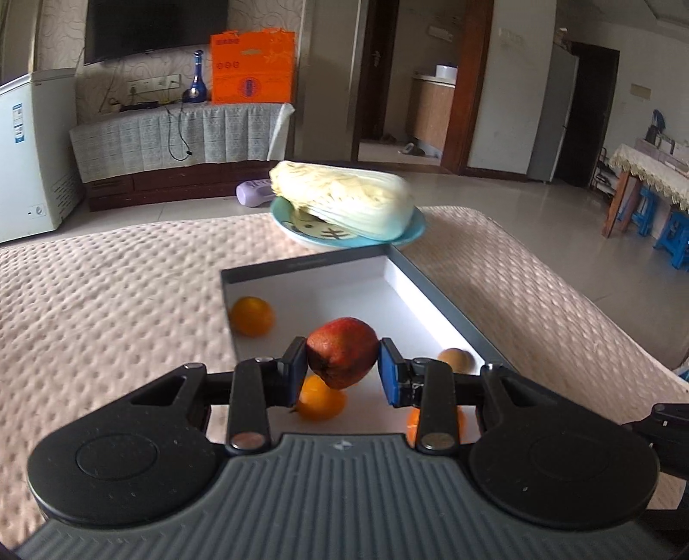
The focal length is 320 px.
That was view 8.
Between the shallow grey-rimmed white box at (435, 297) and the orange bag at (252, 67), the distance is 147.6 centimetres.
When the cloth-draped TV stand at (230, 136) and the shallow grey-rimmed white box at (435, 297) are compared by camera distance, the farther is the cloth-draped TV stand.
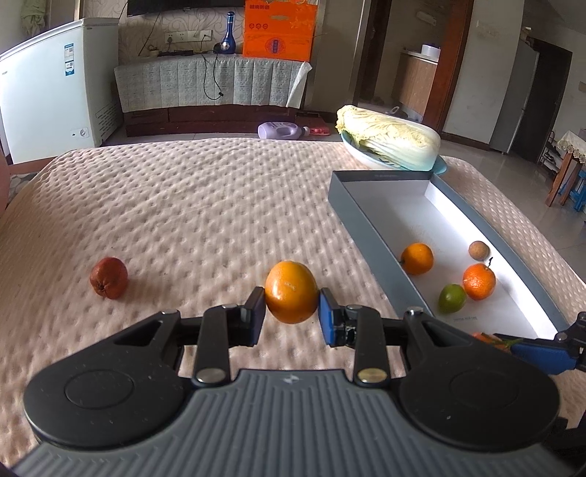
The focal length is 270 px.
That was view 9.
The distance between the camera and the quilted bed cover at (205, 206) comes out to 30.5 centimetres.
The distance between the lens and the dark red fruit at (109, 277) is 18.2 centimetres.
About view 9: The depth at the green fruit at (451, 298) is 20.8 centimetres.
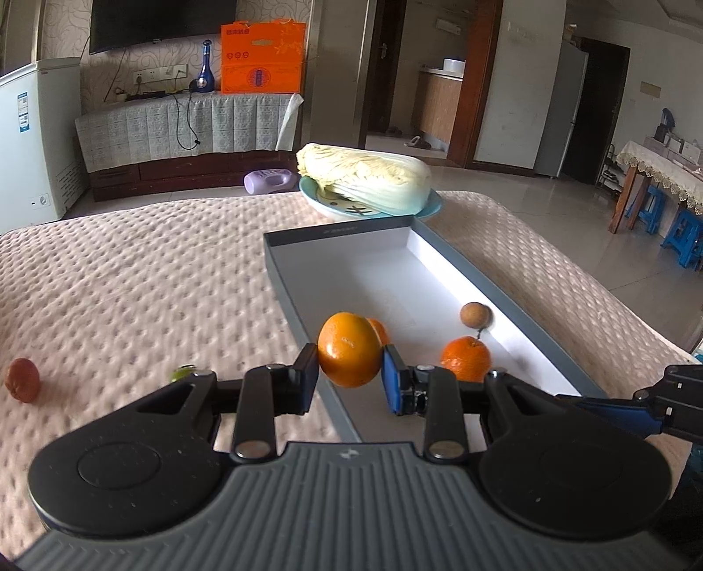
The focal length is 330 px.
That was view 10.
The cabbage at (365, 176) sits 41.1 centimetres from the camera.
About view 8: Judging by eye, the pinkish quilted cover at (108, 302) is 26.4 centimetres from the camera.
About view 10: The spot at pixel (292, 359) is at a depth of 23.6 centimetres.
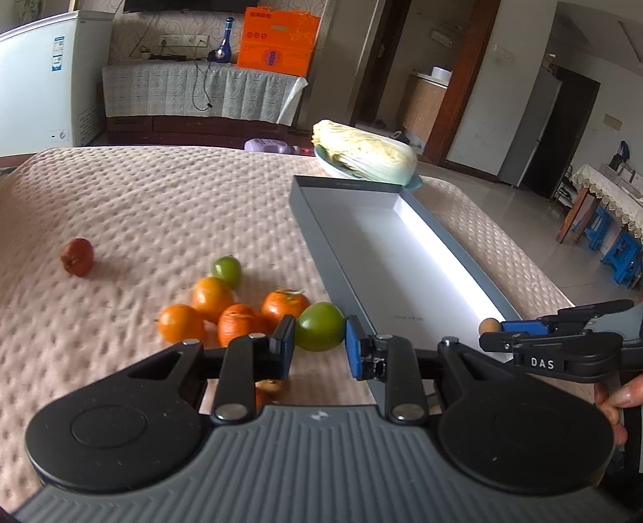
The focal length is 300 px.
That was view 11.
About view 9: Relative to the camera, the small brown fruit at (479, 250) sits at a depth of 27.1 centimetres.
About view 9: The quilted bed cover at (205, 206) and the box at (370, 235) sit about 18.5 centimetres from each other.
